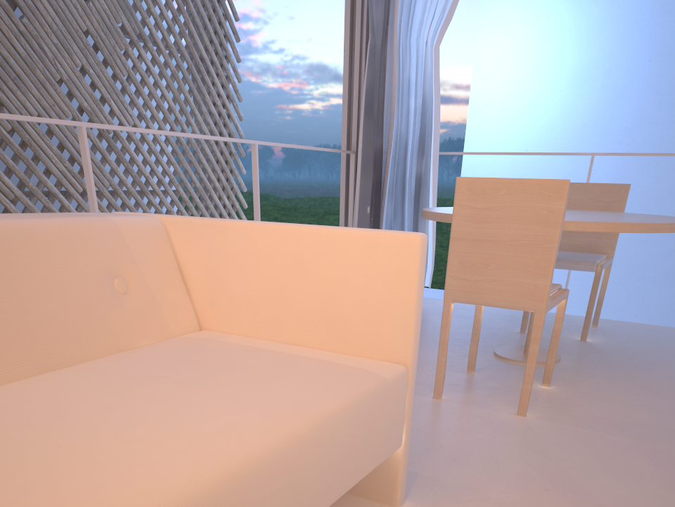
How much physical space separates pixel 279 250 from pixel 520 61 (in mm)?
7986

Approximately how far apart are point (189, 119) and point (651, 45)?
5556 millimetres

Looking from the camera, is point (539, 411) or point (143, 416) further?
point (539, 411)

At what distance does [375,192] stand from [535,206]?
1.18 m

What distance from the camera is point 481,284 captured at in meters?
1.12

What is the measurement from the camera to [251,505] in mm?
428

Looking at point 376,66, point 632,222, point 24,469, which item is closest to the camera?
point 24,469

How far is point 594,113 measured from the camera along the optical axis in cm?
775

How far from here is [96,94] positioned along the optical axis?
490 cm

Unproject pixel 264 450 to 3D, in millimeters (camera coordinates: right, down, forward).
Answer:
(-61, 153, 454)

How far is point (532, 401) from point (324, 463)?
30.6 inches

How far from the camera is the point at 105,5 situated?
11.7ft

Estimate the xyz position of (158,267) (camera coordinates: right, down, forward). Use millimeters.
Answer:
(-241, 19, 827)

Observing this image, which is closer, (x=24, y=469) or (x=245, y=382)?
(x=24, y=469)

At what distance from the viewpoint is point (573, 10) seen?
786cm

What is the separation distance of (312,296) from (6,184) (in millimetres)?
2639

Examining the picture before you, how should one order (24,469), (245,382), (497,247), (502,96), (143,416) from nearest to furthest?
(24,469) < (143,416) < (245,382) < (497,247) < (502,96)

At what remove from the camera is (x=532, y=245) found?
107 cm

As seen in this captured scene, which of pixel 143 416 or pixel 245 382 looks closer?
pixel 143 416

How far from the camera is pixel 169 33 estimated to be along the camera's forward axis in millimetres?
4115

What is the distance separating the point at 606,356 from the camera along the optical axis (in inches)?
61.1

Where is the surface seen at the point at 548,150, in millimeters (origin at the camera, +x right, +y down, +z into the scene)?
(2570, -1153, 8003)

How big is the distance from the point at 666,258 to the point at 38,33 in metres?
6.78
